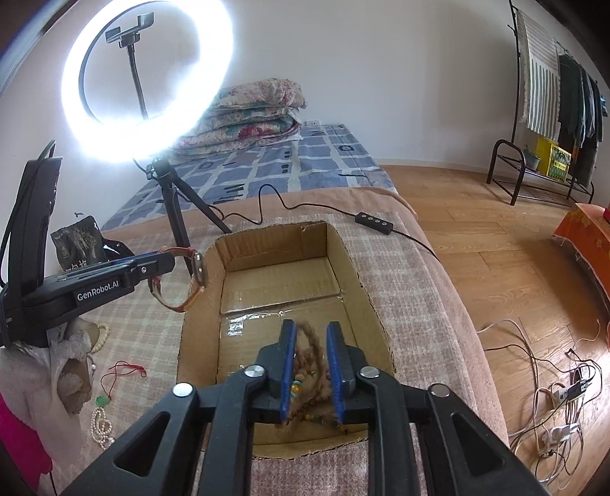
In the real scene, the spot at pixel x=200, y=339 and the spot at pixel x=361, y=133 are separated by 159 cm, point to point.
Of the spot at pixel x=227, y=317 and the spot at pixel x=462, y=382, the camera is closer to the spot at pixel x=462, y=382.
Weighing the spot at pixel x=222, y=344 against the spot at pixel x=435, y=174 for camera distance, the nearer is the spot at pixel x=222, y=344.
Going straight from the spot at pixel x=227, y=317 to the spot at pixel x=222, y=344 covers 4 cm.
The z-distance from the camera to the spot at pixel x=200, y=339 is 22 cm.
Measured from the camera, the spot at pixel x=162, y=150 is 26 cm away.
